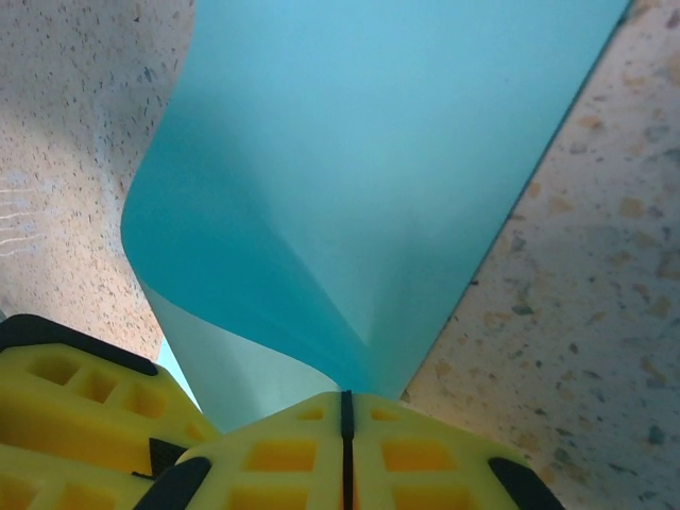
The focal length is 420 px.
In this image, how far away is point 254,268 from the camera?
0.12m

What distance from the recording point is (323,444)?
2.59 inches

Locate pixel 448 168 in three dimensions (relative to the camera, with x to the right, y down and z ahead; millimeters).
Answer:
(19, -16, 74)

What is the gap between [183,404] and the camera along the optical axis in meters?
0.11

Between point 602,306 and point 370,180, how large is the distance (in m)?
0.05

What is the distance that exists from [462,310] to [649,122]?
0.04m

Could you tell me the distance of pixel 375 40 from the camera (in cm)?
7.7

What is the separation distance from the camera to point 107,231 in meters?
0.19

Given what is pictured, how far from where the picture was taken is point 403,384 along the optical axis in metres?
0.09

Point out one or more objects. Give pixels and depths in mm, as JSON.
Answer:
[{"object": "blue paper", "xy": [371, 192], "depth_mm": 86}]

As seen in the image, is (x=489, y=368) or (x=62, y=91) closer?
(x=489, y=368)

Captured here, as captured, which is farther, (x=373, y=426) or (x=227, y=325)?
(x=227, y=325)

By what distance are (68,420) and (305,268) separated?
0.06 meters

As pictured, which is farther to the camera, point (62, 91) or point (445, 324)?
point (62, 91)

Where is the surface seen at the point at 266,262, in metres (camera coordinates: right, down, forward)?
(-0.020, 0.001, 0.113)

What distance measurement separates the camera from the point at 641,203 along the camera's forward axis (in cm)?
5.7

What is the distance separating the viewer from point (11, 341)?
0.330 feet

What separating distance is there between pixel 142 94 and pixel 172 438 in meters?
0.11
